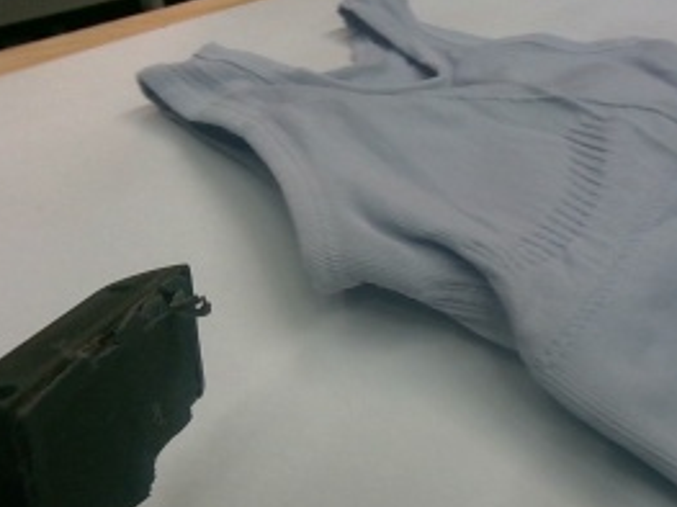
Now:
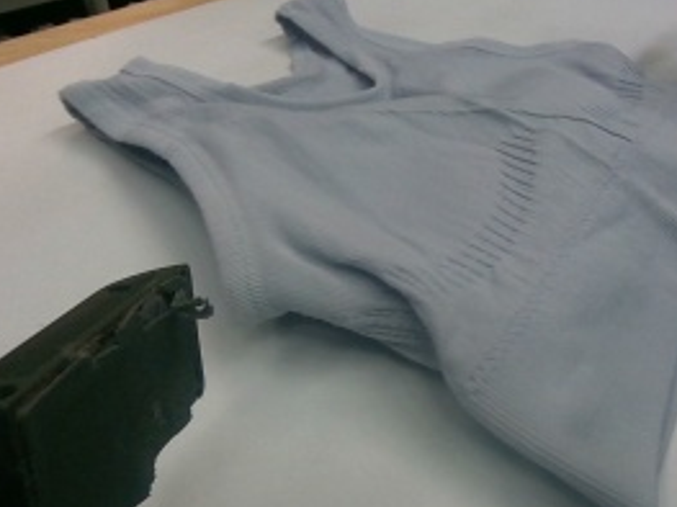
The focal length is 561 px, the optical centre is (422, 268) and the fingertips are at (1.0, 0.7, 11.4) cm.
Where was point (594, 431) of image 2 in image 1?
[669, 411]
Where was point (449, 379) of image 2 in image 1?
[524, 353]
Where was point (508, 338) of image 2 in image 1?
[583, 315]
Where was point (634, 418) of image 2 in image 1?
out of view
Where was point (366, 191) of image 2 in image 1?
[437, 172]
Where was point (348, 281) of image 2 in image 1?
[425, 255]
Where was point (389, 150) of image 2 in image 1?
[459, 134]
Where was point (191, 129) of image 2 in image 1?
[266, 109]
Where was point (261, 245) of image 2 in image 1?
[338, 217]
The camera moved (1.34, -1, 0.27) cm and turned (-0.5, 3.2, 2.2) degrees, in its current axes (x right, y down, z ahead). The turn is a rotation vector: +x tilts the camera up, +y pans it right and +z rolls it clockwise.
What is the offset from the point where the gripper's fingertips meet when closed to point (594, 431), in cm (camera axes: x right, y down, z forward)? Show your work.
Same point in image 1: (669, 411)
Lens distortion: small
Corrected for the turn = (669, 411) rotated by (0.5, -3.2, -2.2) degrees = (637, 394)
Shift in x = 637 - 594 = 43 px
Pixels from centre = 637 - 422 = 215 px
Depth = (focal length * move right - pixels from centre * move ahead) / shift = (561 * 1.34 - 215 * 0.27) / 43 = (751.74 - 58.05) / 43 = 693.69 / 43 = 16.1 cm
Right of the camera = (x - centre x) * depth / focal length = (594 - 422) * 16.1 / 561 = 4.9 cm
Down from the camera = (y - centre y) * depth / focal length = (431 - 268) * 16.1 / 561 = 4.7 cm
From the fingertips = (right, down, depth) - fingertips = (4.9, 4.7, 16.1) - (1.0, 0.7, 11.4) = (3.9, 4.0, 4.7) cm
Would closing now pinch that exact spot? no
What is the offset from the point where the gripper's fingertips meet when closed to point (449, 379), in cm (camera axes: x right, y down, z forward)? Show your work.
Same point in image 1: (524, 353)
Lens distortion: small
Corrected for the turn = (524, 353) rotated by (0.5, -3.2, -2.2) degrees = (495, 344)
Shift in x = 495 - 449 = 46 px
Pixels from centre = 495 - 422 = 73 px
Depth = (focal length * move right - pixels from centre * move ahead) / shift = (561 * 1.34 - 73 * 0.27) / 46 = (751.74 - 19.71) / 46 = 732.03 / 46 = 15.9 cm
Right of the camera = (x - centre x) * depth / focal length = (449 - 422) * 15.9 / 561 = 0.8 cm
Down from the camera = (y - centre y) * depth / focal length = (379 - 268) * 15.9 / 561 = 3.1 cm
From the fingertips = (right, down, depth) - fingertips = (0.8, 3.1, 15.9) - (1.0, 0.7, 11.4) = (-0.2, 2.4, 4.5) cm
Would closing now pinch that exact spot? no
